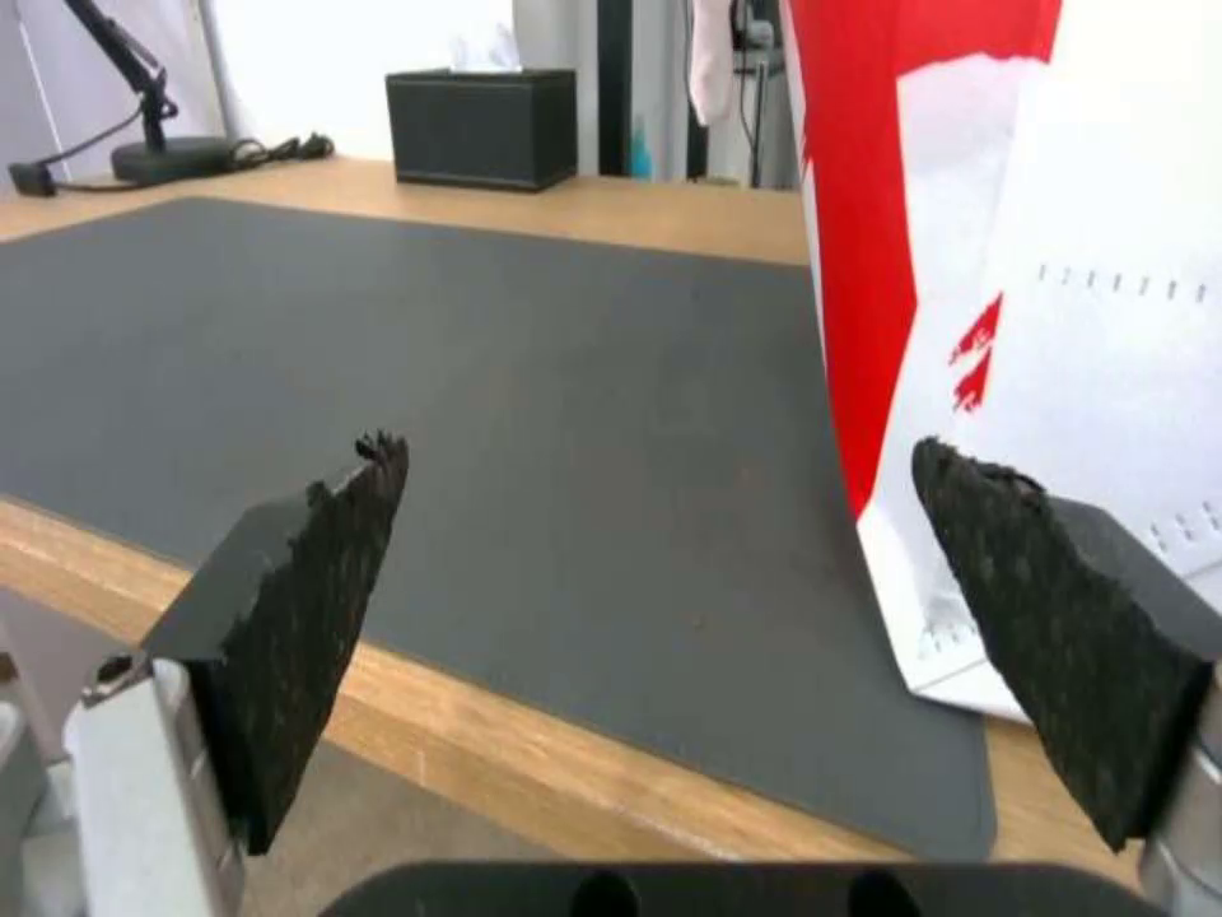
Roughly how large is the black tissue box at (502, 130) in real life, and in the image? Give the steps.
Real size: about 22.9 cm
Edges: (391, 130), (575, 130)
Size in pixels = 575 - 391 = 184 px
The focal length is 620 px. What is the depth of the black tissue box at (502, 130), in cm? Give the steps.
Depth = focal length * real size / size in pixels = 620 * 22.9 / 184 = 77.2 cm
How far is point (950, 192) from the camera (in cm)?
16.8
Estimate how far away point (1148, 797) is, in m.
0.08
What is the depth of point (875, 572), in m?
0.21
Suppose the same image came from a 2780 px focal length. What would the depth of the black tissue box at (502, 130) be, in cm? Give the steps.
Depth = focal length * real size / size in pixels = 2780 * 22.9 / 184 = 346.0 cm
